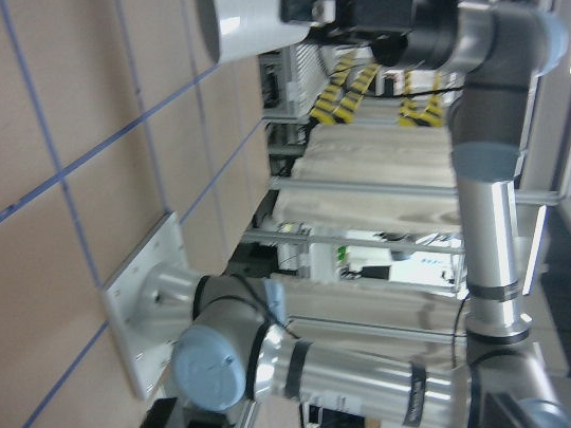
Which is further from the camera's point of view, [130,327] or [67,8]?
[130,327]

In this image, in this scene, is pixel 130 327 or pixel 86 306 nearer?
pixel 86 306

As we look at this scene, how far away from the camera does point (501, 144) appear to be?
0.541 metres

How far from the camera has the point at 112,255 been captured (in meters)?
0.766

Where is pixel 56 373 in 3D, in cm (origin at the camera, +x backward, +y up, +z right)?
(-65.2, -21.3, -30.5)

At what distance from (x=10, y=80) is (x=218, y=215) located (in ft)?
2.278

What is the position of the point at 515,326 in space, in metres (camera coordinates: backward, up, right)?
(-0.700, -0.162, 0.333)

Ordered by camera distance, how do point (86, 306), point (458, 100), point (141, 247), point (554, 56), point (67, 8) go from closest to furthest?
point (554, 56) < point (458, 100) < point (67, 8) < point (86, 306) < point (141, 247)

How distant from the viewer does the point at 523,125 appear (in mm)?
535

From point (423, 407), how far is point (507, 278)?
8.28 inches

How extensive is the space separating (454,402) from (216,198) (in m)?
0.742

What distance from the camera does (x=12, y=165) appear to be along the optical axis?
1.835ft

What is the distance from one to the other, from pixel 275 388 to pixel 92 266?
318 millimetres

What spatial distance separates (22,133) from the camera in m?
0.573

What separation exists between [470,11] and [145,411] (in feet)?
2.710

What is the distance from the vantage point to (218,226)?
121.7 centimetres

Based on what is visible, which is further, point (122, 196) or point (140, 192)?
point (140, 192)

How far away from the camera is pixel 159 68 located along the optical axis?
0.880m

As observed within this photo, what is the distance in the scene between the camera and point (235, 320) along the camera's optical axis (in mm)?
721

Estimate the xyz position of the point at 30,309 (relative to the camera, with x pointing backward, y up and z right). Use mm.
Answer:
(-598, -116, -311)

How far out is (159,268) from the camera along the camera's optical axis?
34.66 inches

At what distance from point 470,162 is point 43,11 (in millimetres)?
536

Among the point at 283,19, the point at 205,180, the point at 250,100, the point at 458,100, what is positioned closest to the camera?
the point at 283,19
